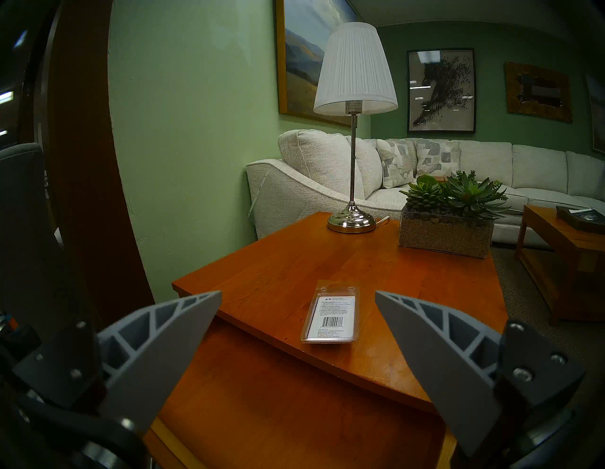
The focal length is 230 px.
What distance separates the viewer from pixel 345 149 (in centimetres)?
129.0

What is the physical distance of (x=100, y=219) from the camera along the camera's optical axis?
572 millimetres

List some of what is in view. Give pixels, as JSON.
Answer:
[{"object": "clear packet", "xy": [330, 315]}]

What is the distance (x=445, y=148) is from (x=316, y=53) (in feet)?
5.391

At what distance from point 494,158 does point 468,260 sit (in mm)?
2534

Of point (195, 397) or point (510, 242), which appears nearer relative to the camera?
point (195, 397)

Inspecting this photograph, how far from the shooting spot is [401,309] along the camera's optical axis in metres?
0.087

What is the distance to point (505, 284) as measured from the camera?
1.338m

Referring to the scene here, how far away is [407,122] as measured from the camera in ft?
8.771

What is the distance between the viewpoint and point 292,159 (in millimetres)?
1071

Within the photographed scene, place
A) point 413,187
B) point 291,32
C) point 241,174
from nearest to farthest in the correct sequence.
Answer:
point 413,187 < point 241,174 < point 291,32

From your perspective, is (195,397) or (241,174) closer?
(195,397)

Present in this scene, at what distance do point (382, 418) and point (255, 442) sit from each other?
17.0cm

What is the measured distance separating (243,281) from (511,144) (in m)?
3.114

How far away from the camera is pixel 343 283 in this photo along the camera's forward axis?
16.28 inches

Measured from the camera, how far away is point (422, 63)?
92.91 inches

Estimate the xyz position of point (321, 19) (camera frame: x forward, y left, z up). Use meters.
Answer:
(1.435, -0.163, 1.549)

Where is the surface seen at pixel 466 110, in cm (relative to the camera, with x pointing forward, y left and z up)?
(230.8, -192.8, 140.0)
